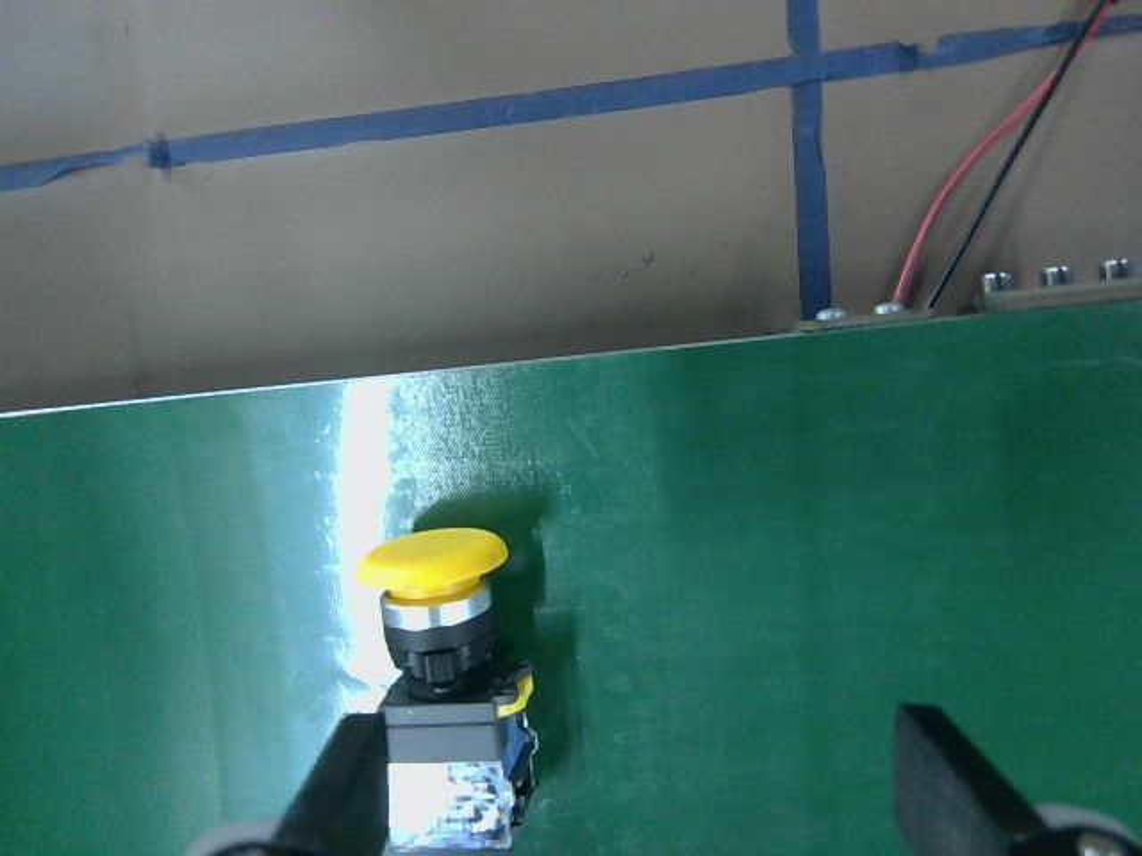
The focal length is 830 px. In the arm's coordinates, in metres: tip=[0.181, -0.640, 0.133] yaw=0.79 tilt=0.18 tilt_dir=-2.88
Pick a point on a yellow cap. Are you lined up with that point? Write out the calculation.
Yellow cap: pixel (434, 562)
Where the gripper would land: (658, 631)
Offset right in the image ≈ -0.055 m
Offset up in the image ≈ 0.023 m
Image right, in the arm's axes = (cos(yaw), sin(yaw)) = (cos(0.79), sin(0.79)) = (0.704, 0.710)
Image up, in the arm's axes = (-sin(yaw), cos(yaw)) = (-0.710, 0.704)
Move = offset right × image right + offset up × image up = -0.055 × (0.704, 0.710) + 0.023 × (-0.710, 0.704) = (-0.055, -0.023) m
New position = tip + move = (0.181, -0.640) + (-0.055, -0.023) = (0.126, -0.663) m
Length of the move = √((-0.055)² + (-0.023)²) = 0.060 m
Lined up (within 0.02 m)? 0.060 ≥ 0.02, so no
